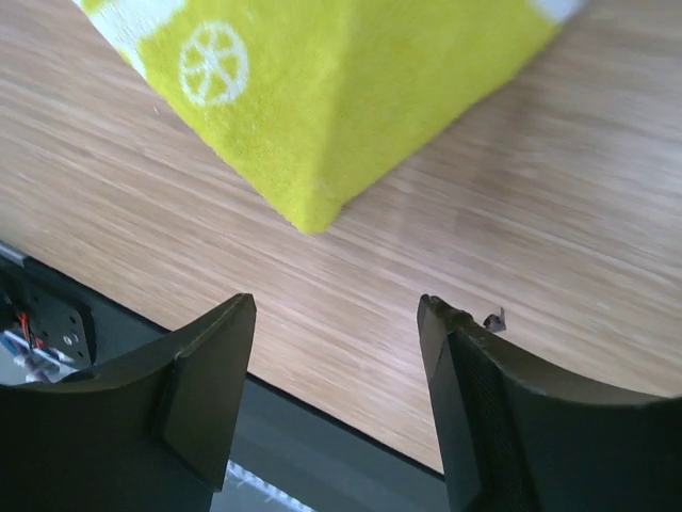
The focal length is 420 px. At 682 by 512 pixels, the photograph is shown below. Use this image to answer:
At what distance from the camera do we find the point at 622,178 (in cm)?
14.0

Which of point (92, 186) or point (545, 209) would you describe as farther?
point (92, 186)

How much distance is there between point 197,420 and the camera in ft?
0.310

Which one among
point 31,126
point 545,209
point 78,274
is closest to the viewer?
point 545,209

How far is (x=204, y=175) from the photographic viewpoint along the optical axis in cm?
21.4

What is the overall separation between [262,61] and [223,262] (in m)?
0.120

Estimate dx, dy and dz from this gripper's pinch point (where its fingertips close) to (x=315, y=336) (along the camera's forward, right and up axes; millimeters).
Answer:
(88, -12, -28)

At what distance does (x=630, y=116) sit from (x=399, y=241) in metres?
0.094

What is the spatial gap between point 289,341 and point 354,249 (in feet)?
0.272

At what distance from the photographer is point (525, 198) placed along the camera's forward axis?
15.6 cm

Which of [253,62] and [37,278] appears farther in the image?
[37,278]

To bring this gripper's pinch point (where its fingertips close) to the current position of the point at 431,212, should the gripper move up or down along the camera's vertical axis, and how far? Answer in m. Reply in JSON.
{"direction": "up", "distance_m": 0.036}

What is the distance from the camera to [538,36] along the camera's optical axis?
0.392 ft

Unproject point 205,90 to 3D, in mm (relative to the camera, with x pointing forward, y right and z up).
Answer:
(168, -56, 67)

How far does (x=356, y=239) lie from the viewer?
0.195 meters

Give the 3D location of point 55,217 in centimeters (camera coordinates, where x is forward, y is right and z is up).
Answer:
(28.6, -19.8, 2.7)

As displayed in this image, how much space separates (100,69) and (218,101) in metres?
0.088

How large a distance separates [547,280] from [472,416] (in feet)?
0.307

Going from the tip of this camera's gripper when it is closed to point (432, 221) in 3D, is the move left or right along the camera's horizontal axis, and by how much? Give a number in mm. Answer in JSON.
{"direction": "right", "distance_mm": 40}

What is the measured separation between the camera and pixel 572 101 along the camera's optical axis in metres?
0.135

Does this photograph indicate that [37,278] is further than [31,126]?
Yes

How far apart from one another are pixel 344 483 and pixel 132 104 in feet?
0.892

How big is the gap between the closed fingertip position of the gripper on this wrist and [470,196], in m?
0.069

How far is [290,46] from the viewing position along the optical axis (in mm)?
148

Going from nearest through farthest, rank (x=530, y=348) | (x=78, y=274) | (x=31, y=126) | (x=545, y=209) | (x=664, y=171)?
(x=664, y=171) < (x=545, y=209) < (x=530, y=348) < (x=31, y=126) < (x=78, y=274)

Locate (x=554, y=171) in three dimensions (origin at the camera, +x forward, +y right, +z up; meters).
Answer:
(0.147, 0.075, 0.030)

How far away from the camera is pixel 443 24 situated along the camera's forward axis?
0.416ft
